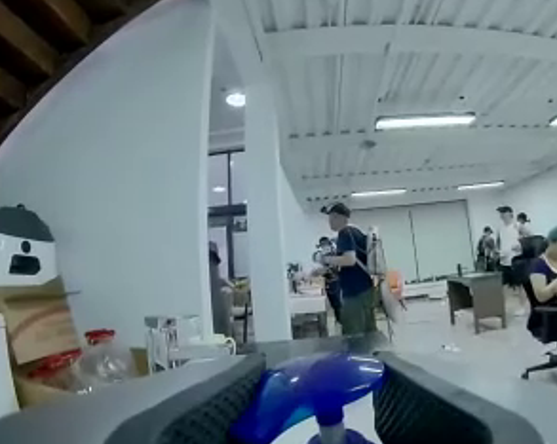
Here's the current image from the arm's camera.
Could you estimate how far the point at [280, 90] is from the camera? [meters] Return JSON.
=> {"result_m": 2.80}
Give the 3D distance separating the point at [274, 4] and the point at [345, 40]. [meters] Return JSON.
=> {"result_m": 0.60}
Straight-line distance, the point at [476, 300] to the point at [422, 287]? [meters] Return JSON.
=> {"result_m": 1.20}
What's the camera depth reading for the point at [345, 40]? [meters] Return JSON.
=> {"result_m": 1.95}
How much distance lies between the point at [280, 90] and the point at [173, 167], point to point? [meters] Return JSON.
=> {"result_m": 1.92}
